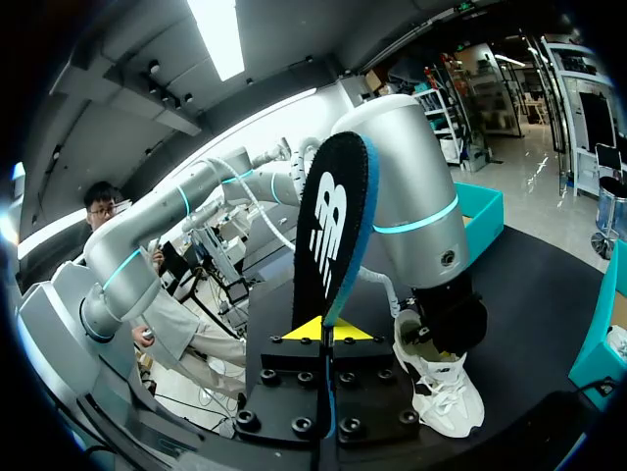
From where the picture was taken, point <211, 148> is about 3781 mm away.
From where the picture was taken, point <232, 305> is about 1739 mm away.
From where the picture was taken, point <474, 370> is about 269 mm away.
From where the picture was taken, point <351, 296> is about 636 mm away.
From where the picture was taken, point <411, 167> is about 154 mm away.
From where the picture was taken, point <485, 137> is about 2456 mm away.
